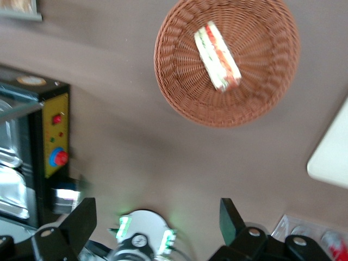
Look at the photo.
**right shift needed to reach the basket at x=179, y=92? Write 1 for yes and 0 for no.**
1

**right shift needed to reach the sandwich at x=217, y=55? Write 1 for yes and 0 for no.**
1

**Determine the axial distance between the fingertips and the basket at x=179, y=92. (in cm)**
36.6

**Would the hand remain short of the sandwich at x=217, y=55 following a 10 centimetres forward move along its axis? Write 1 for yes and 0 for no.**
1

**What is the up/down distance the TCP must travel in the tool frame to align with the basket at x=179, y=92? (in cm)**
up 9.2

